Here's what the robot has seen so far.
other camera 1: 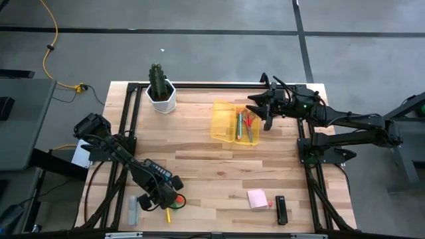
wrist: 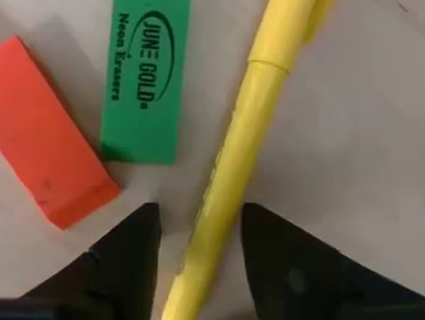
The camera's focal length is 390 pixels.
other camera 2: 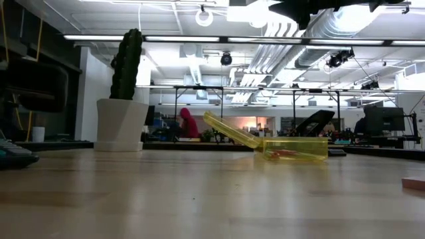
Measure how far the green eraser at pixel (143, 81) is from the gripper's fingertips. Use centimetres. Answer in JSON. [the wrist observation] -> {"answer_cm": 4}
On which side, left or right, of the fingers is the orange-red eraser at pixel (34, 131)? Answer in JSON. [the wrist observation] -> {"answer": "left"}
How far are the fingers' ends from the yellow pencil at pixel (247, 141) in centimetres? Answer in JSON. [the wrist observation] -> {"answer_cm": 3}
